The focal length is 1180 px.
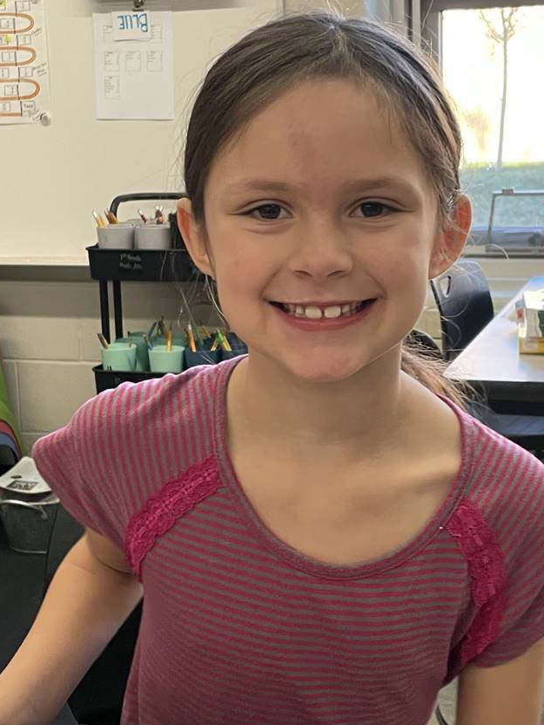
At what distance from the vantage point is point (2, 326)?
3577 millimetres

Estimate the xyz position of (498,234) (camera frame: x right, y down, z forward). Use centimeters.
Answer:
(65, -37, 334)

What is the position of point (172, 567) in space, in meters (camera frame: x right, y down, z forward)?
(-0.08, 0.16, 0.95)

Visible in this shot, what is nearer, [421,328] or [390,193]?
[390,193]

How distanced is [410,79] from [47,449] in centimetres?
44

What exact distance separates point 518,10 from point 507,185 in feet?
1.60

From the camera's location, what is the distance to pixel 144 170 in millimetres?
3356

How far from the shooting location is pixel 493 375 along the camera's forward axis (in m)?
2.04

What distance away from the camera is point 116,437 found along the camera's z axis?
1.00 m

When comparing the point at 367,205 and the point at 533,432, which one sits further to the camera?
the point at 533,432

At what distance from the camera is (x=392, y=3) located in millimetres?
3289

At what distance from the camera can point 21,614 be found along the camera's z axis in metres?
2.85

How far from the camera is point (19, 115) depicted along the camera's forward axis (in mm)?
3419

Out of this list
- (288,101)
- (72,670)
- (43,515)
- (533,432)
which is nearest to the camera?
(288,101)

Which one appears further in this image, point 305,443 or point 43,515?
point 43,515

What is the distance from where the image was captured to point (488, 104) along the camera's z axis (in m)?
3.30

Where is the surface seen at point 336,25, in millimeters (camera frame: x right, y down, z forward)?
(51, -267, 919)

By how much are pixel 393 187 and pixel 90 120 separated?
264 centimetres

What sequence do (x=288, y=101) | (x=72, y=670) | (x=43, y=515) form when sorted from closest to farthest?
1. (x=288, y=101)
2. (x=72, y=670)
3. (x=43, y=515)

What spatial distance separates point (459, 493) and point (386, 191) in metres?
0.24

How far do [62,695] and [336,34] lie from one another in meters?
0.58

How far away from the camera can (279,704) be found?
3.05 feet

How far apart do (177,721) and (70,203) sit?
2.61 m
